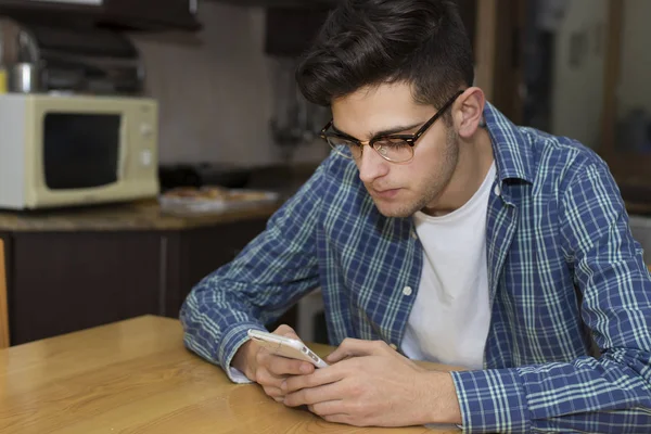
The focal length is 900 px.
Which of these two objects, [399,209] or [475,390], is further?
[399,209]

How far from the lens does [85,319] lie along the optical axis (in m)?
2.63

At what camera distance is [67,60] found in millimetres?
2906

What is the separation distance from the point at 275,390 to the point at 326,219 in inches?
20.0

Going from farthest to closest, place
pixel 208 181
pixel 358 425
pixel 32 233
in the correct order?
pixel 208 181
pixel 32 233
pixel 358 425

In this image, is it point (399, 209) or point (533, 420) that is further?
point (399, 209)

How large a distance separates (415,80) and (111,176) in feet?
5.65

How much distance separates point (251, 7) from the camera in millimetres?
4098

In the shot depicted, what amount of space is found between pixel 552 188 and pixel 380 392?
0.52 meters

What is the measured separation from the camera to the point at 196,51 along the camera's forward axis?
12.5 ft

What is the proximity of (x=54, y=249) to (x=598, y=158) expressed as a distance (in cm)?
164

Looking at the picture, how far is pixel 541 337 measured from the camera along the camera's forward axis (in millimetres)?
1544

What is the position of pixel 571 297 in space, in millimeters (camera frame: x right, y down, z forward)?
(415, 136, 1517)

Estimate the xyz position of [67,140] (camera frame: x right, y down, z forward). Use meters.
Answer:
(-0.78, -0.23, 2.72)

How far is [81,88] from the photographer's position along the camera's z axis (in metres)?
2.94

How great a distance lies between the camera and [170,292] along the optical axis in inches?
106

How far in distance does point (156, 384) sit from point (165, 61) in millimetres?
2518

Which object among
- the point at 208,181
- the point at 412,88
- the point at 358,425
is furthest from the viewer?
the point at 208,181

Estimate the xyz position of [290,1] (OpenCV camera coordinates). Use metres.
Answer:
(-0.14, -0.88, 3.69)

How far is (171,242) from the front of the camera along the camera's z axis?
2.64m

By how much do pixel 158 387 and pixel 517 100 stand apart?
2.96m

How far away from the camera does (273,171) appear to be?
409 centimetres

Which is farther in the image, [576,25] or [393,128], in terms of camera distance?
[576,25]
